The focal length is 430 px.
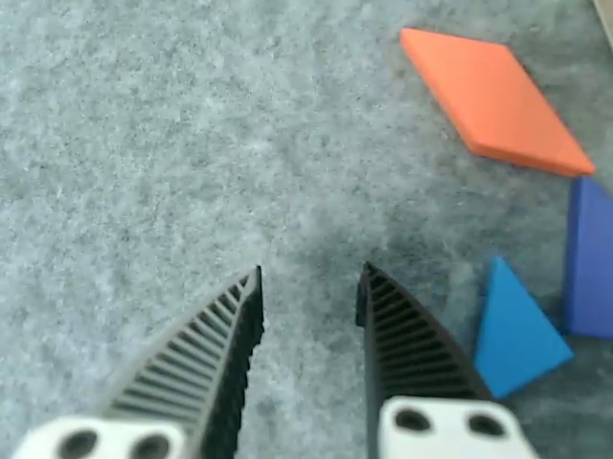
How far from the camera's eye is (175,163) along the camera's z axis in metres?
0.170

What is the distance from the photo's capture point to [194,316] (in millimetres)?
106

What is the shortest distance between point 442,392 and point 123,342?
4.93 inches

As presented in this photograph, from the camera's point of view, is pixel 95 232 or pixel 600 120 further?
pixel 95 232

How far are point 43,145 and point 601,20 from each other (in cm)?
21.6

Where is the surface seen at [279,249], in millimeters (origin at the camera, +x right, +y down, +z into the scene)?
(-9, 6, 155)

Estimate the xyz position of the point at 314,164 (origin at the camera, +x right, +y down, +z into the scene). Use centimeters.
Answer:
(0.3, -2.4, 15.7)

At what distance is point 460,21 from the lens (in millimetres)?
151

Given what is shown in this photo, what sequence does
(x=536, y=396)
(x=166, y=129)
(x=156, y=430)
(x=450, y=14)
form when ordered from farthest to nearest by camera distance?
(x=166, y=129)
(x=450, y=14)
(x=536, y=396)
(x=156, y=430)

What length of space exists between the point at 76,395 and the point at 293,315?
0.297 feet

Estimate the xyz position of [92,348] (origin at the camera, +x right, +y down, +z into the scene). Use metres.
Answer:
(-0.082, 0.045, 0.167)

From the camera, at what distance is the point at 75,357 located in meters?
0.168

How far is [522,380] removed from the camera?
0.408 ft

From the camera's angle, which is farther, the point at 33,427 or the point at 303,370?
the point at 33,427

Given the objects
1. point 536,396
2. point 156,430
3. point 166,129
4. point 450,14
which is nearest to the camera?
point 156,430

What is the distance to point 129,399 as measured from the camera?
8.3 cm

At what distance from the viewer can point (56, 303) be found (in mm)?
174

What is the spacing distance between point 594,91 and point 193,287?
0.494 feet

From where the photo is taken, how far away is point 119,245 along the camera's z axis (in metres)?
0.171

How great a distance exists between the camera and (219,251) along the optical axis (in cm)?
16.1

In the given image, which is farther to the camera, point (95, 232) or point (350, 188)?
point (95, 232)

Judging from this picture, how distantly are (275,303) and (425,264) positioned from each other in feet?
0.175

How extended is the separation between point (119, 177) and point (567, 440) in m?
0.179
